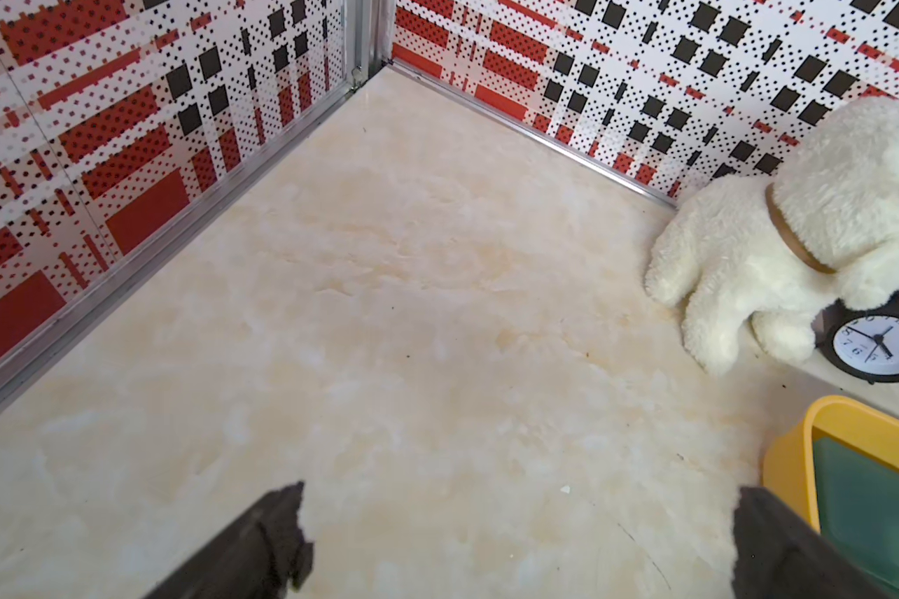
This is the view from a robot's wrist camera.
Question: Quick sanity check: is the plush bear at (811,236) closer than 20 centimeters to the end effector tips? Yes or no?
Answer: no

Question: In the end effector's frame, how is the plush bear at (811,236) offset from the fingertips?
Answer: 21.2 centimeters to the right; 5.8 centimeters down; 24.1 centimeters forward

